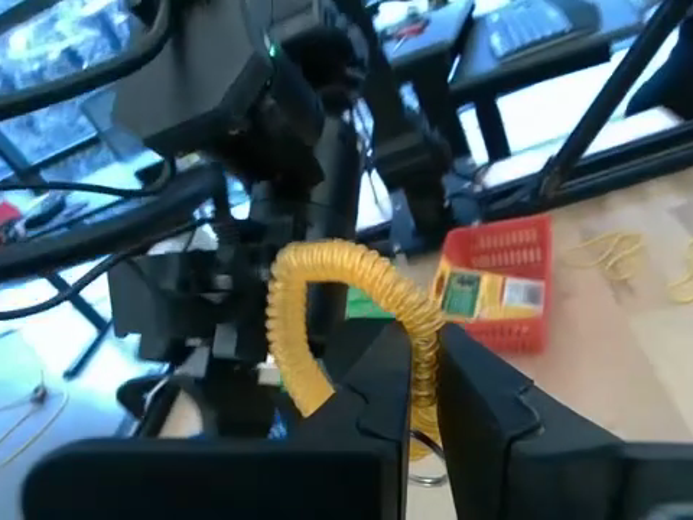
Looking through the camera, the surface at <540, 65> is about 83cm away.
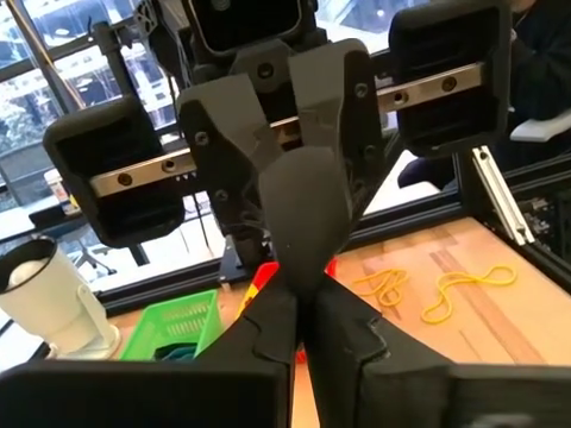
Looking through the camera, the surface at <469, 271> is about 50cm away.
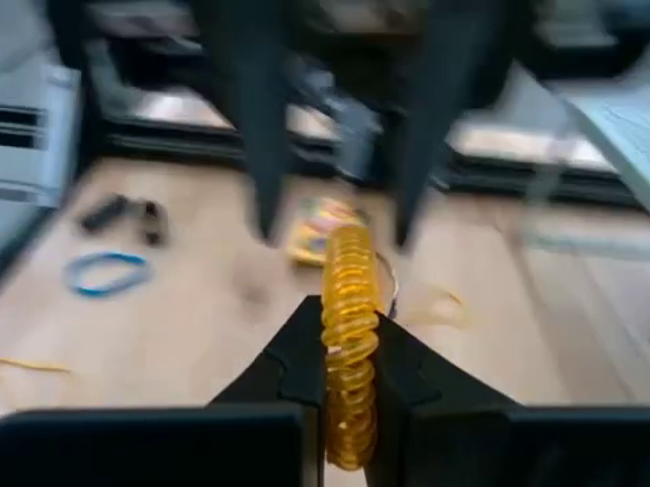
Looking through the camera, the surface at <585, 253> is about 49cm away.
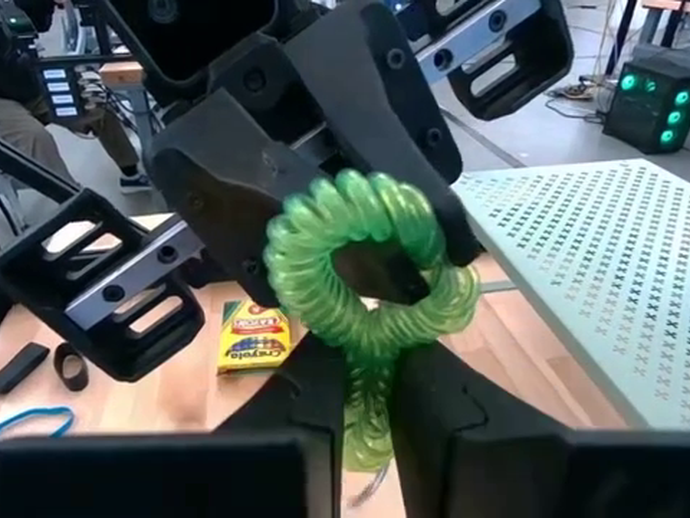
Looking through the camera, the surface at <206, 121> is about 11cm away.
